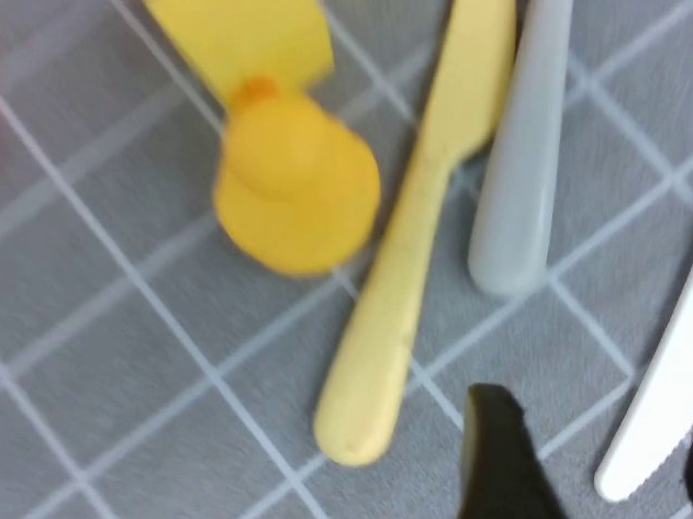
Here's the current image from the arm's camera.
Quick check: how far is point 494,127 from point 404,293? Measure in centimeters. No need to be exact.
6 centimeters
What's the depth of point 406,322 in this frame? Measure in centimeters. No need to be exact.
19 centimeters
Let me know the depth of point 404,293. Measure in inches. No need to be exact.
8 inches
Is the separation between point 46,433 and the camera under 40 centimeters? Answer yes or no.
yes
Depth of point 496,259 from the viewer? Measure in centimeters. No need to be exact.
19 centimeters
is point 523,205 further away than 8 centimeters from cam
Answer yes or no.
yes
